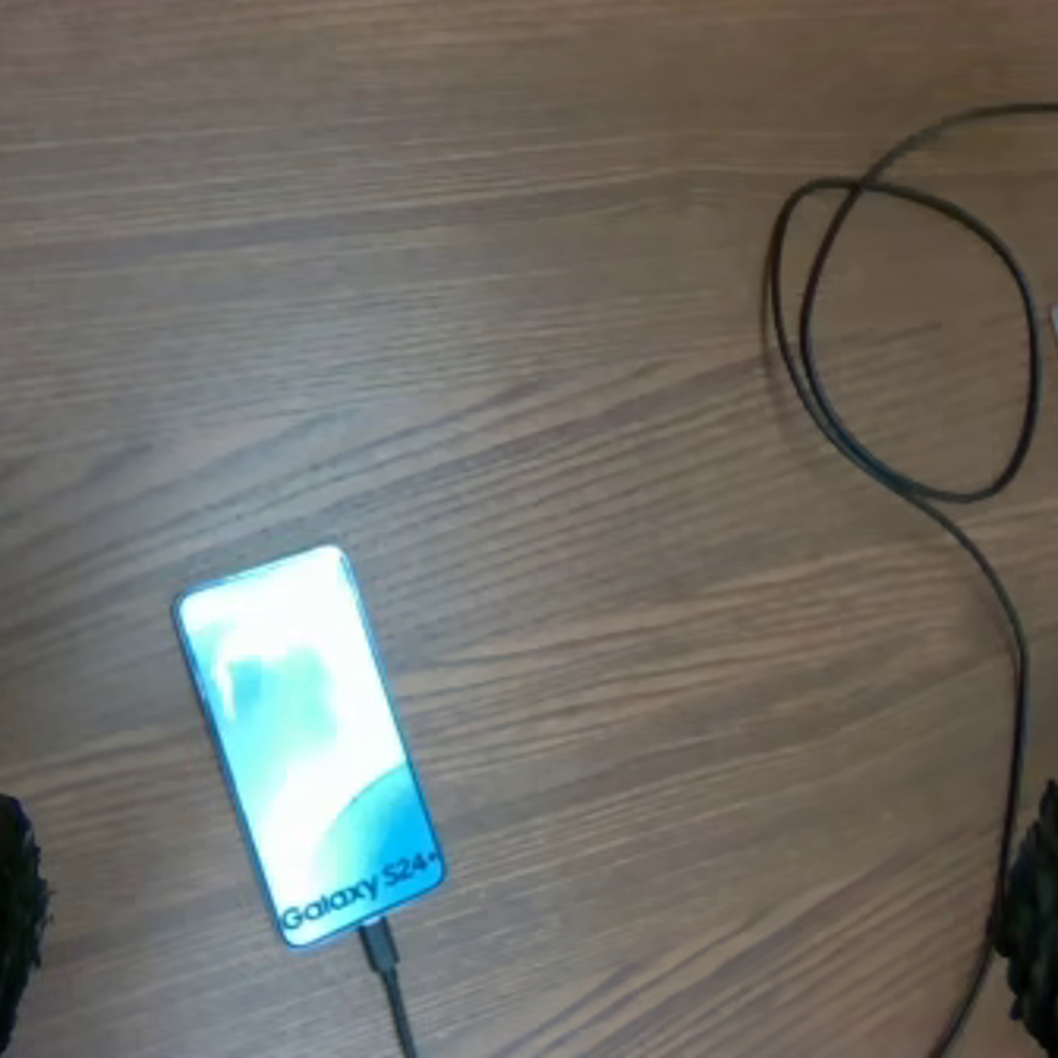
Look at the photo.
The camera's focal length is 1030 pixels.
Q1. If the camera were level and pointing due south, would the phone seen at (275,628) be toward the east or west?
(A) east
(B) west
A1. (A) east

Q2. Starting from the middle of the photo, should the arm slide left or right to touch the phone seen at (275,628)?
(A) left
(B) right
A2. (A) left

